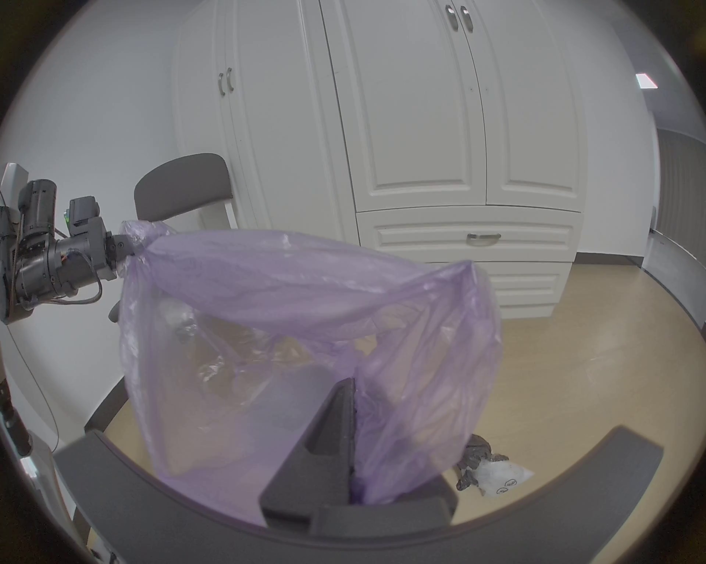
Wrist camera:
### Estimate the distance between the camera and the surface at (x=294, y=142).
0.504m

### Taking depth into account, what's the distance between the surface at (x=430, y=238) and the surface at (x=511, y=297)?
0.397m

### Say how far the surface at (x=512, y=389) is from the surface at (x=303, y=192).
0.889m

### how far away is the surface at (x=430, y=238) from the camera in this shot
0.564m

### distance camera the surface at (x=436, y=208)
0.514m

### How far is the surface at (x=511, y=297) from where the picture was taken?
0.585m

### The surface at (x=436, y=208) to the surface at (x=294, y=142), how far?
0.486m

